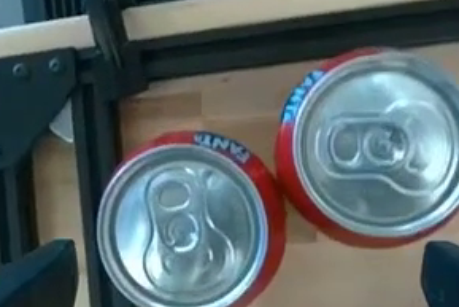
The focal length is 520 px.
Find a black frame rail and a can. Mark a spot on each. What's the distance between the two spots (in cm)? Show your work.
Black frame rail: at (23, 85), depth: about 27.3 cm
Can: at (192, 209), depth: about 15.9 cm
Gap across the image: about 11.0 cm
Depth gap = 27.3 - 15.9 = 11.4 cm
Distance = sqrt(gap across the image^2 + depth gap^2) = sqrt(11.0^2 + 11.4^2) = 15.8 cm
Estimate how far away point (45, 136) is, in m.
0.294
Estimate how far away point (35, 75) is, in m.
0.272
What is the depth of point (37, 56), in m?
0.272
